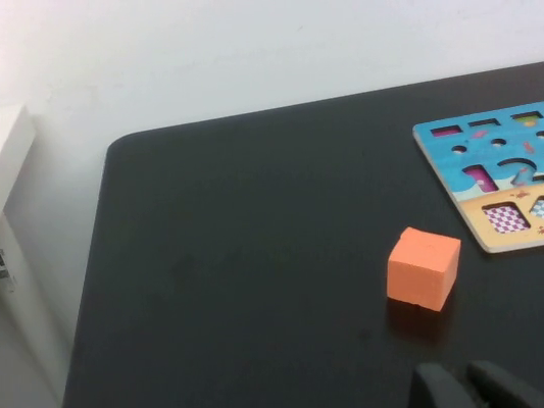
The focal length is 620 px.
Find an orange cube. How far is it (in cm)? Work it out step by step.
Position in the image: (423, 264)
Endpoints: (414, 303), (430, 234)
Apparent size = √((430 - 414)² + (303 - 234)²) = 71 px
True size ≈ 4.4 cm
Distance from the camera = focal length · true size / apparent size = 620 · 4.4 / 71 = 38.4 cm
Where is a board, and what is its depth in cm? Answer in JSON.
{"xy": [486, 155], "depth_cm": 49.0}
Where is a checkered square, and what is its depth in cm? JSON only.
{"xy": [506, 218], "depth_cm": 42.8}
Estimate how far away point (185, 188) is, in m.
0.531
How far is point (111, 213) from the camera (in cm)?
51.7
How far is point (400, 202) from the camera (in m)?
0.464
